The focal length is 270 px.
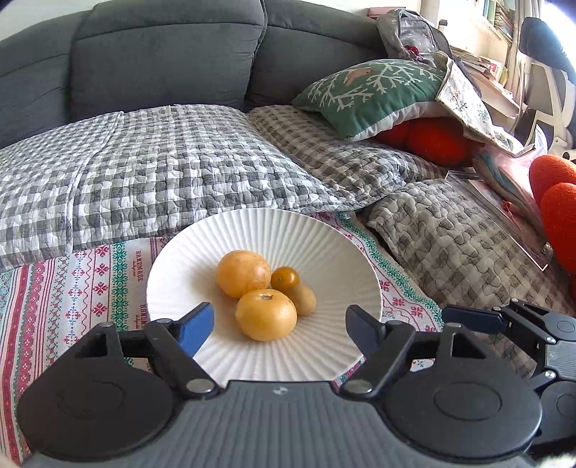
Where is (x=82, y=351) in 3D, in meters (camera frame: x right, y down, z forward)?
(-0.063, 0.034, 0.064)

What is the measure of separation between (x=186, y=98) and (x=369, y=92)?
495 mm

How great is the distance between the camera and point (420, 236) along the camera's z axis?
0.325 meters

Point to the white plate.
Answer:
[202, 252]

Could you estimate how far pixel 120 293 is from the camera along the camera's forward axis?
0.246 m

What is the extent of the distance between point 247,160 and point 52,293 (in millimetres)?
322

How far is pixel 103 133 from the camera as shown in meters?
0.454

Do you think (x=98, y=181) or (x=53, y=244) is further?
(x=98, y=181)

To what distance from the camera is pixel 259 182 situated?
0.350 metres

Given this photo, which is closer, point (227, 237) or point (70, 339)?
point (70, 339)

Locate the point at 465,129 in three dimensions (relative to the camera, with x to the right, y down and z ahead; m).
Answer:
(0.376, -0.237, 0.408)

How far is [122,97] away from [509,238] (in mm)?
919

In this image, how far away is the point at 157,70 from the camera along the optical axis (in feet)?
1.843

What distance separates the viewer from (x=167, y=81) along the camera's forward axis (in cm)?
58.9

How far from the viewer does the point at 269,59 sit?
2.206ft

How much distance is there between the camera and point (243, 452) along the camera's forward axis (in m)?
0.040

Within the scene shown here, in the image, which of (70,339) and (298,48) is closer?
(70,339)

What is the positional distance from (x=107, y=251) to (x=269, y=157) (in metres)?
0.273
